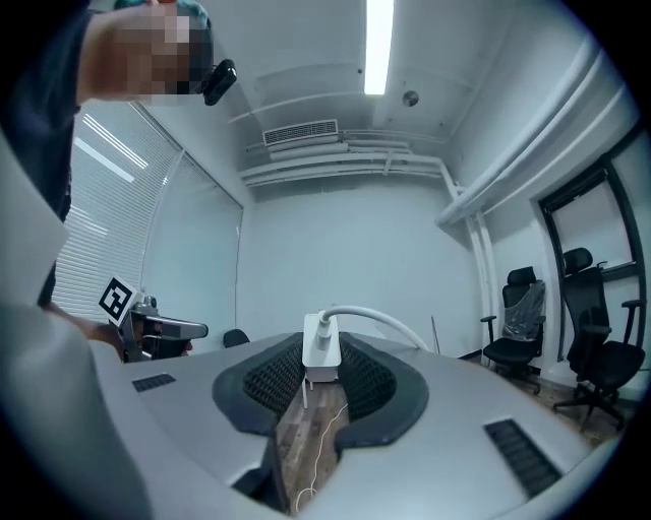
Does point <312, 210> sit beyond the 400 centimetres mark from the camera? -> no
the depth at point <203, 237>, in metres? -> approximately 1.327 metres
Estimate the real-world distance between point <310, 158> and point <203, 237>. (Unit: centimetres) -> approximately 158.1 centimetres
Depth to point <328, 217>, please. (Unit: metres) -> approximately 2.165 metres
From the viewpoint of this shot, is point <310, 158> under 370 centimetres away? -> yes
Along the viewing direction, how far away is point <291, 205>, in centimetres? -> approximately 227.5 centimetres
